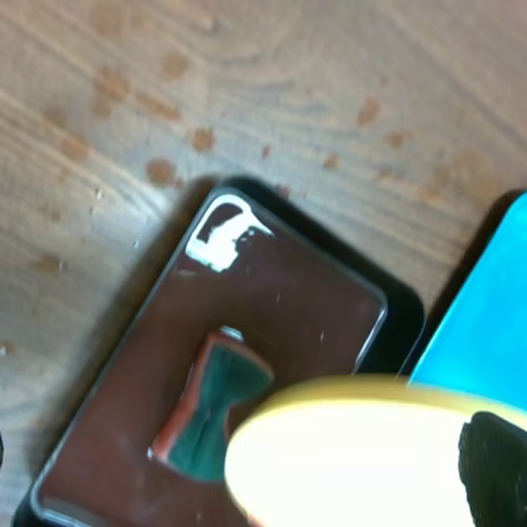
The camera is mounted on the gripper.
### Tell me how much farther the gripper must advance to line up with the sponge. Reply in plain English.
The forward distance from the fingertips along the approach axis to the sponge is 18.9 cm.

